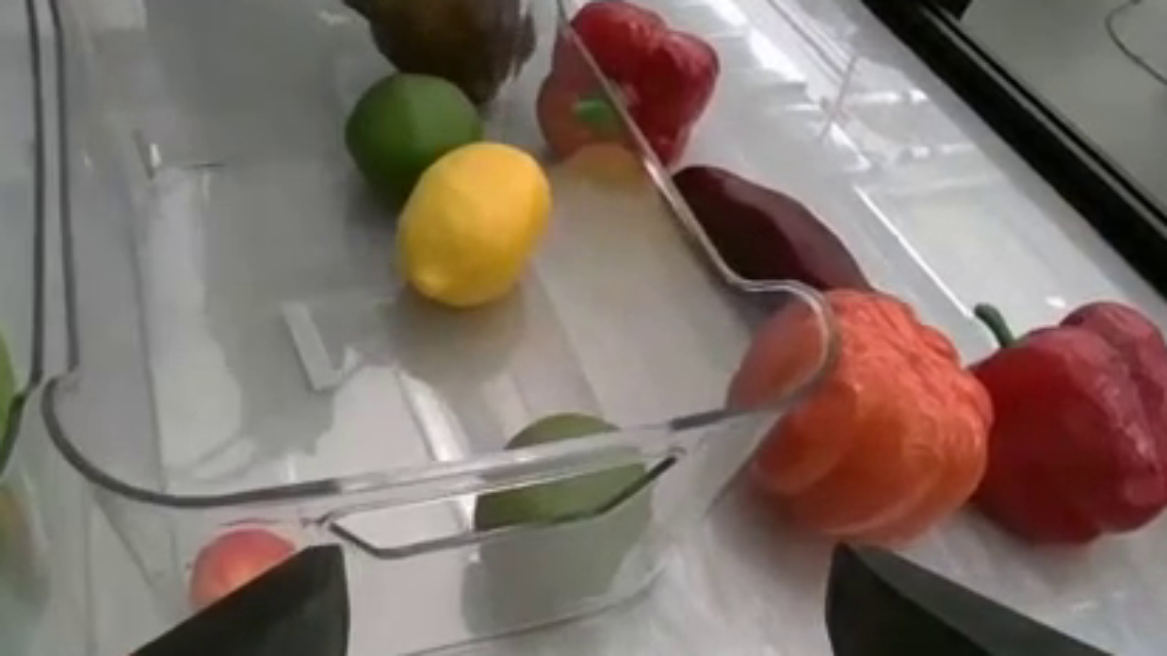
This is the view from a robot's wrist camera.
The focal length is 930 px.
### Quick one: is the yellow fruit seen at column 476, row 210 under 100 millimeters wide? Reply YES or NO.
YES.

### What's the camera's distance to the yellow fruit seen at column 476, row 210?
318 millimeters.

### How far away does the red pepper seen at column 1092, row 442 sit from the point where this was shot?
287 millimeters.

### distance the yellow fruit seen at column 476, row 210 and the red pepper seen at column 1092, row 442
211 millimeters.

